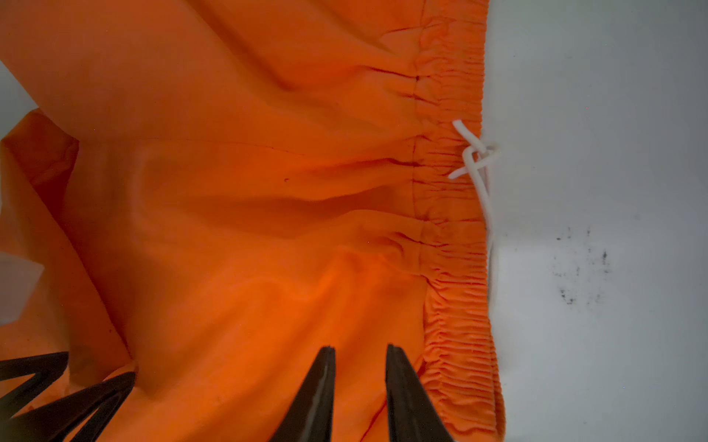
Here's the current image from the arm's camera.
Is the knotted white drawstring at (477, 157) beyond a 30 cm straight-line reach from the fingertips of the gripper? Return a boolean.
Answer: False
Which is the farther of the gathered waistband at (452, 230) and the orange shorts at (229, 191) from the gripper's fingertips?
Answer: orange shorts
